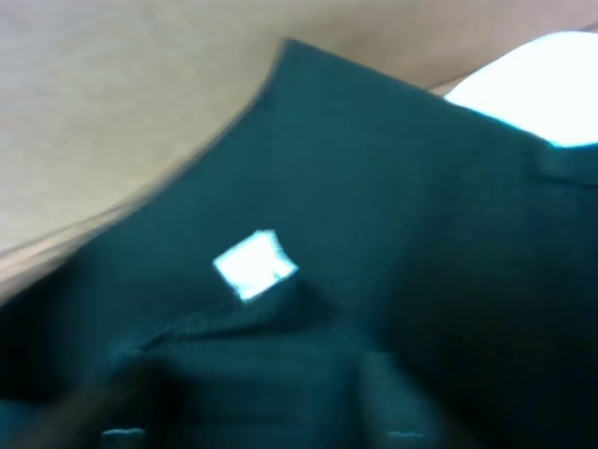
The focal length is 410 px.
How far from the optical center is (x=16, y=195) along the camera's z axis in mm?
226

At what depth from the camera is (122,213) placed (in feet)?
0.797

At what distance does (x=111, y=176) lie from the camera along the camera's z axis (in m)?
0.235

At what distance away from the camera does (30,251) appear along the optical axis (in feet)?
0.815

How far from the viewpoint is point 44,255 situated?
0.803ft

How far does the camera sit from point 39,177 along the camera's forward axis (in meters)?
0.225

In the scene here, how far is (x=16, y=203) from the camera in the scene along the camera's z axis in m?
0.229
